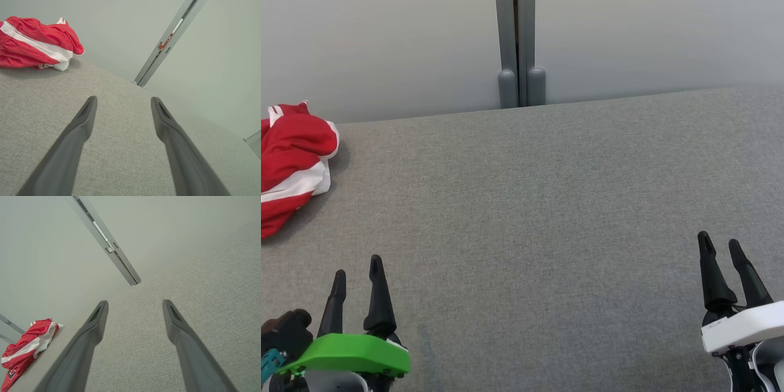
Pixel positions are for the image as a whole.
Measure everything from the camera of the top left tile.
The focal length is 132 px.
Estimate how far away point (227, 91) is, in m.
0.790
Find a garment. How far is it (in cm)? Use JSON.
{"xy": [8, 40], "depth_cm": 21.5}
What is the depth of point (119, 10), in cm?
60.3
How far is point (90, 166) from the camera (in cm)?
19.4
